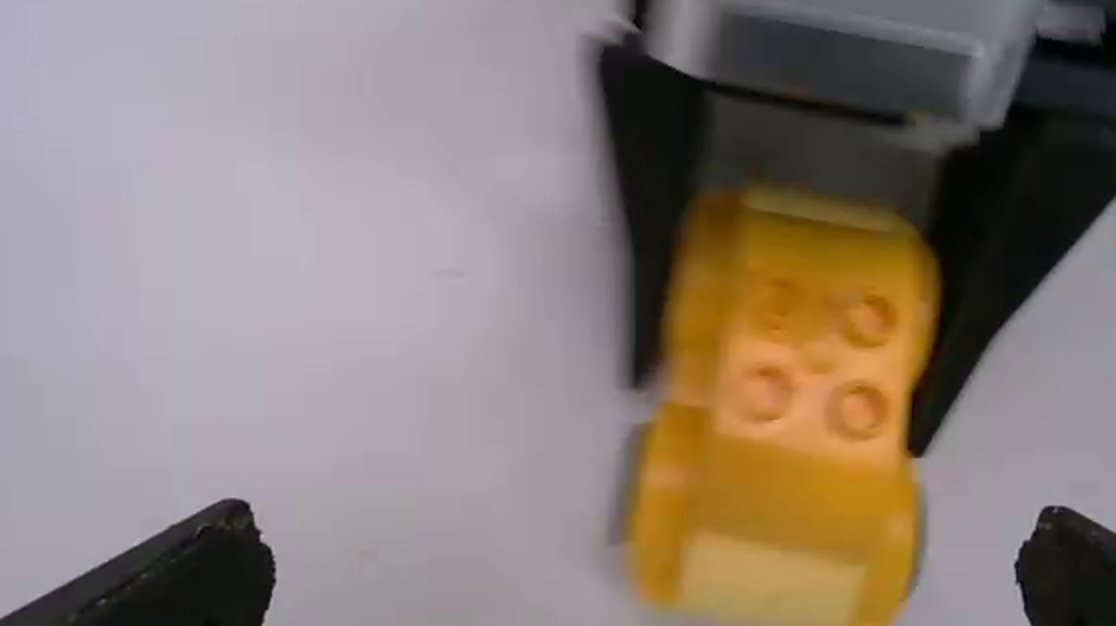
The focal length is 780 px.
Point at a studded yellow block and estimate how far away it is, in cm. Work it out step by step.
Pixel: (773, 523)
Endpoints: (669, 391), (905, 436)
Size in the image = sqrt((905 - 669)**2 + (436 - 391)**2) = 240 px
Physical size ~ 4.8 cm
Distance = focal length * physical size / size in the image = 780 * 4.8 / 240 = 15.6 cm
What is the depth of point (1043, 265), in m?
0.151
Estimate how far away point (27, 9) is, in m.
0.246
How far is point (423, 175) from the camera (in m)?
0.219
